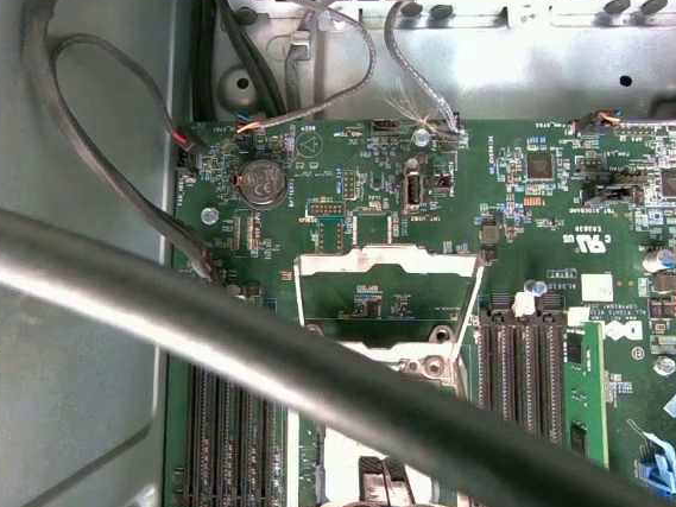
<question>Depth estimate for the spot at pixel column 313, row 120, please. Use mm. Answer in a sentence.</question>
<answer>In camera coordinates, the spot at pixel column 313, row 120 has a depth of 227 mm.</answer>
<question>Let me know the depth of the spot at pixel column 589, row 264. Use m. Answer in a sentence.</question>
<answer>The spot at pixel column 589, row 264 lies at roughly 0.205 m from the camera.</answer>
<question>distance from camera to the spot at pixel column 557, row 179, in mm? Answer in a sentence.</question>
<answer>Seen from the camera, the spot at pixel column 557, row 179 lies at a depth of 209 mm.</answer>
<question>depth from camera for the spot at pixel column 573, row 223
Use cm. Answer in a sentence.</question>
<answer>In camera coordinates, the spot at pixel column 573, row 223 has a depth of 20.7 cm.</answer>
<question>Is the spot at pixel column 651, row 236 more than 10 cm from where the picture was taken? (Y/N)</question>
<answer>Y</answer>
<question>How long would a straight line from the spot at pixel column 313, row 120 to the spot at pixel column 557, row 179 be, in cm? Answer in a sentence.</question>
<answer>The segment joining the spot at pixel column 313, row 120 and the spot at pixel column 557, row 179 has a length of 11.5 cm.</answer>
